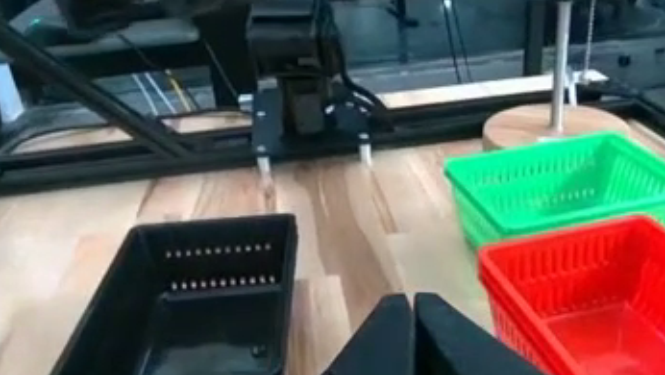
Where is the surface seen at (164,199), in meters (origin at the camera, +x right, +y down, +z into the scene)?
(-0.162, 0.012, 0.607)

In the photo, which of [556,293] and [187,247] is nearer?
[556,293]

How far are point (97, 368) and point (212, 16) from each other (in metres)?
0.76

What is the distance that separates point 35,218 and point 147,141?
0.13m

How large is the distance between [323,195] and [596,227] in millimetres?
275

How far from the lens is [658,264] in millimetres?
357

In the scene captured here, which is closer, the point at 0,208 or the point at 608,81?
the point at 0,208

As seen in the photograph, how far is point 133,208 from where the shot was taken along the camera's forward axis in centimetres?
59.2

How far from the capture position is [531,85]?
0.80 metres

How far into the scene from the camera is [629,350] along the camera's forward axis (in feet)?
1.15

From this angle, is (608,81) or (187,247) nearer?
(187,247)

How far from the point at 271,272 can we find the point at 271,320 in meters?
0.04

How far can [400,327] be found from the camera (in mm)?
87

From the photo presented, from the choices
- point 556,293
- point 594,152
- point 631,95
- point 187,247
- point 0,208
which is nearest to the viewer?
point 556,293

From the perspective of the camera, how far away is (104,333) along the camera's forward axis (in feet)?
1.14

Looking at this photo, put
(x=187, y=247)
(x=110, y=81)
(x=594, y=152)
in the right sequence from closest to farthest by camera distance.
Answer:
(x=187, y=247) → (x=594, y=152) → (x=110, y=81)

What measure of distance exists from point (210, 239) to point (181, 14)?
0.481ft

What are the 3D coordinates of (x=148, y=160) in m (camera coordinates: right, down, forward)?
(-0.191, -0.028, 0.654)

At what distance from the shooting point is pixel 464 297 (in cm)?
42.9

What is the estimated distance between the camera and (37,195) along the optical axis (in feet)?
2.08

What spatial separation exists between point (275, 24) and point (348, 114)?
0.425 ft

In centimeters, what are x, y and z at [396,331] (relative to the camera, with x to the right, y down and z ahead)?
(0.9, 2.0, 8.5)

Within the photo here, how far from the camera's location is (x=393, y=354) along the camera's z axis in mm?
77
